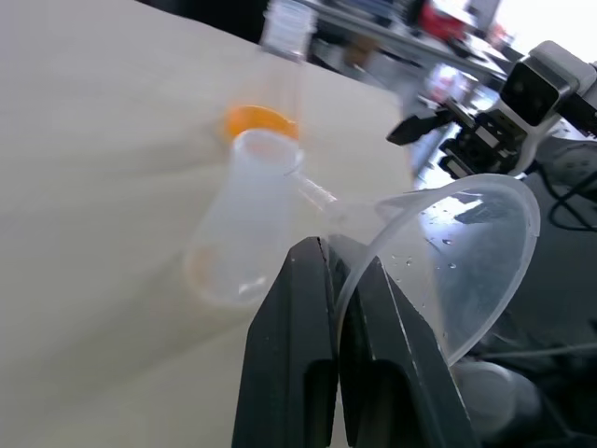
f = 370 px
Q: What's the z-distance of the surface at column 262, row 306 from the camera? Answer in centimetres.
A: 6.8 centimetres.
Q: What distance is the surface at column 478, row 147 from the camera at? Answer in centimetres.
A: 34.5 centimetres.
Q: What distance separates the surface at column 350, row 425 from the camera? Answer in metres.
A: 0.068 metres.
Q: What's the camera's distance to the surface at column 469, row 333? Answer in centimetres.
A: 12.6 centimetres.
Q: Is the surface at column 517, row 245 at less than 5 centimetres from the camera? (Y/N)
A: N.
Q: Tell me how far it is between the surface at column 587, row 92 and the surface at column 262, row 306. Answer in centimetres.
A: 34.8 centimetres.
